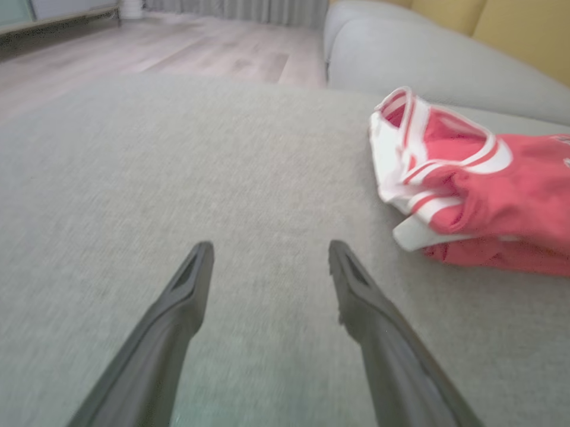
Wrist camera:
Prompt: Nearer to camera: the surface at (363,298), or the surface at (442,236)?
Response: surface at (363,298)

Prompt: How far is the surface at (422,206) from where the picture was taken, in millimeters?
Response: 139

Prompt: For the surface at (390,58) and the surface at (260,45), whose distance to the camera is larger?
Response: surface at (260,45)

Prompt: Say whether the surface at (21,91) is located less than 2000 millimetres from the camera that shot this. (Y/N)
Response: Y

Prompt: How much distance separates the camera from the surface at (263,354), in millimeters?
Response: 124

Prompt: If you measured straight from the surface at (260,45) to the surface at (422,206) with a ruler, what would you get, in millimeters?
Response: 2538

